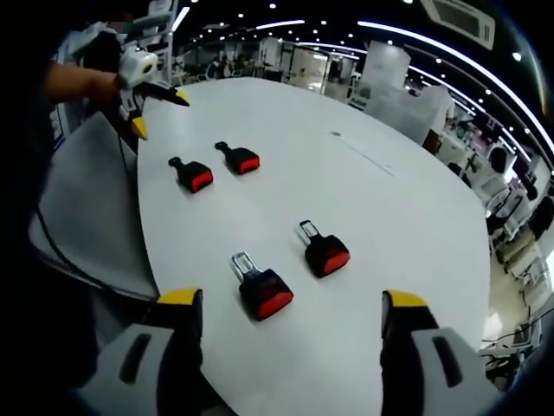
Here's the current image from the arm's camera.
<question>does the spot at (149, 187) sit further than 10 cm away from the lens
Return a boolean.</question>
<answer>True</answer>
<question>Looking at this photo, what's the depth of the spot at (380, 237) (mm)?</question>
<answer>~291 mm</answer>
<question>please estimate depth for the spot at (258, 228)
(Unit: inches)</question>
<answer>~11 in</answer>
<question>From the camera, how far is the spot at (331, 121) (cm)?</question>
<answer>~68 cm</answer>
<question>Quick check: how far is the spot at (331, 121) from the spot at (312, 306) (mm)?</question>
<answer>~702 mm</answer>
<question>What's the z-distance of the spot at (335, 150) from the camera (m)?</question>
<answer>~0.49 m</answer>
